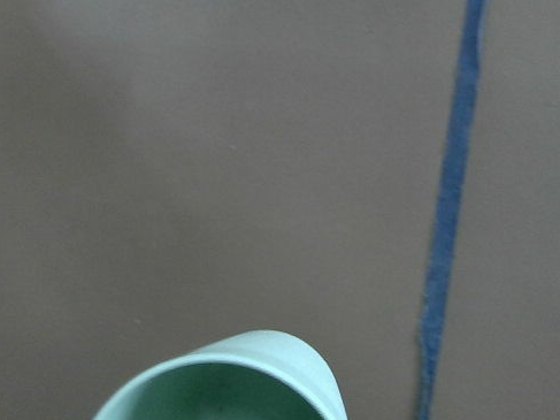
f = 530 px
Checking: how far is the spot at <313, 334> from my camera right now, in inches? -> Somewhere near 9.4 inches.
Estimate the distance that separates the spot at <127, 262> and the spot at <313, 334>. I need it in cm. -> Looks like 9.4 centimeters.
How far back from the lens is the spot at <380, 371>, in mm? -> Its depth is about 233 millimeters.
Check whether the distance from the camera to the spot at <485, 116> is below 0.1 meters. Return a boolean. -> False
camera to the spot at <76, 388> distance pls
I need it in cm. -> It's roughly 25.9 centimeters from the lens.
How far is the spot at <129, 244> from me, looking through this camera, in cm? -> Around 25.6 centimeters.
